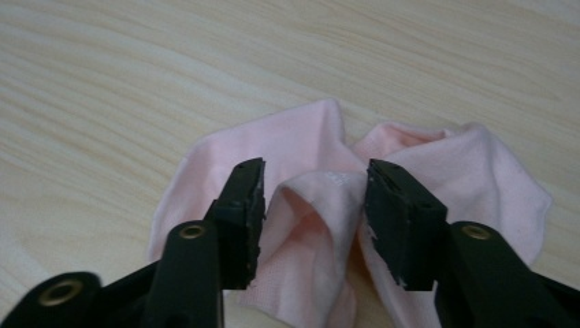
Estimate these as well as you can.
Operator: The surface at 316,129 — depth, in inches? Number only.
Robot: 6.0
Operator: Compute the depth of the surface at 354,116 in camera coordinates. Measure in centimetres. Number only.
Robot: 16.5
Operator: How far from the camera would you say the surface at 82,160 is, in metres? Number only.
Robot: 0.161
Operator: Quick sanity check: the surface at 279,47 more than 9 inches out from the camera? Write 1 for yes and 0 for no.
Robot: 0
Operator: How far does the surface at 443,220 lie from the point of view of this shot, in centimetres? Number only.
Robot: 7.1
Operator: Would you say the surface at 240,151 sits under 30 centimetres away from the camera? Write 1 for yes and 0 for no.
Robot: 1
